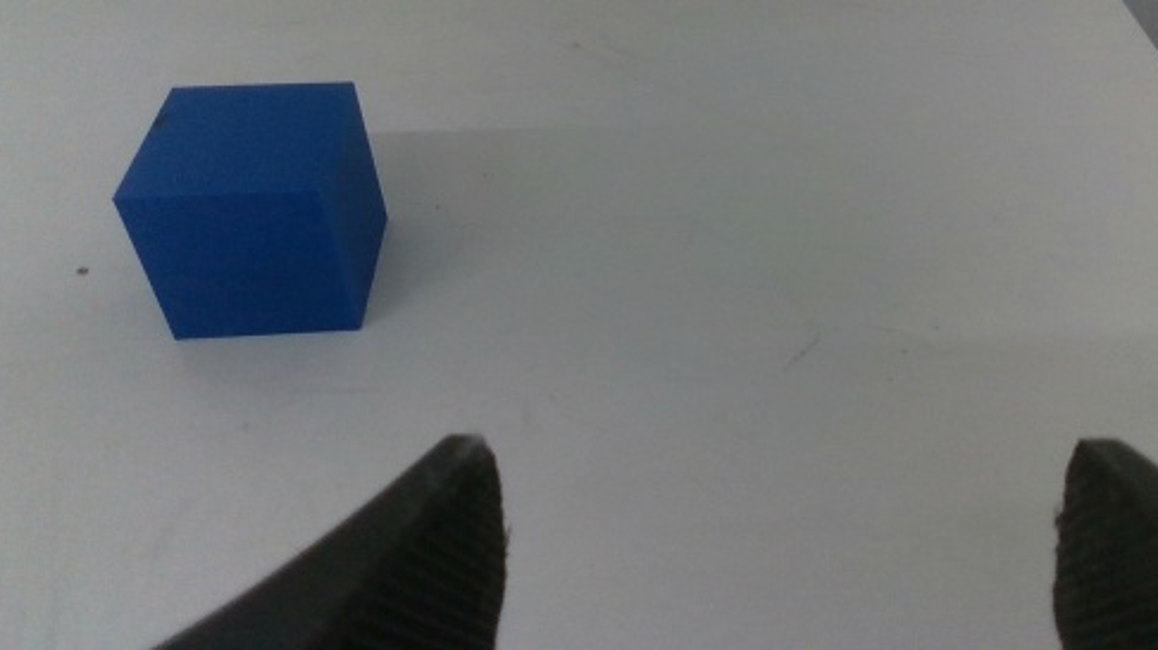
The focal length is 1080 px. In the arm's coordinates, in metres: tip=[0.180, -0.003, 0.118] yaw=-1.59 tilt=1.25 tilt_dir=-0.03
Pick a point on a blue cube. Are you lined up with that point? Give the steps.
Blue cube: at (256, 208)
Where the gripper would land if lowered straight down: below the picture
Error right in the picture: about -0.126 m
Error up in the picture: about 0.143 m
Picture right, in the arm's axes = (cos(yaw), sin(yaw)) = (cos(-1.59), sin(-1.59)) = (-0.019, -1.000)
Picture up, in the arm's axes = (-sin(yaw), cos(yaw)) = (1.000, -0.019)
Move = error right * picture right + error up * picture up = -0.126 * (-0.019, -1.000) + 0.143 * (1.000, -0.019) = (0.145, 0.123) m
Goal = tip + move = (0.180, -0.003) + (0.145, 0.123) = (0.325, 0.120) m
Length of the move = sqrt(0.145^2 + 0.123^2) = 0.190 m
Lined up (within 0.02 m)? 0.190 >= 0.02, so no
